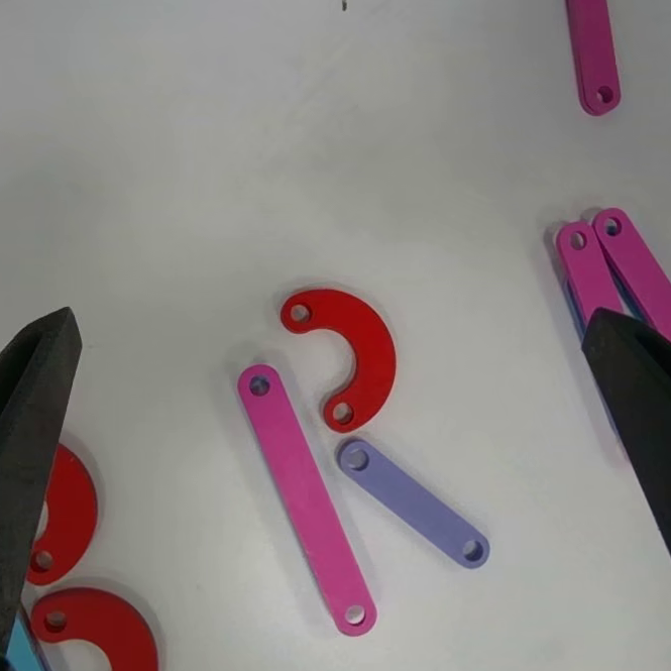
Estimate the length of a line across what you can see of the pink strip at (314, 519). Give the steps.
True span ~ 13.2 cm
Opposite edges: (250, 366), (362, 633)
Span in pixels = sqrt((362 - 250)**2 + (633 - 366)**2) = 290 px
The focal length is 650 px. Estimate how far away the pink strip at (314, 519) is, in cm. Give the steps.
Distance from the camera = focal length * true span / span in pixels = 650 * 13.2 / 290 = 29.6 cm
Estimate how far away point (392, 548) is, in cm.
31.0
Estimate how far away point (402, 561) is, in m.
0.311
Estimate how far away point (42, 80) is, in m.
0.301
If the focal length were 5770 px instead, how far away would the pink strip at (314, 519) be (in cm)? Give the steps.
Distance from the camera = focal length * true span / span in pixels = 5770 * 13.2 / 290 = 262.6 cm
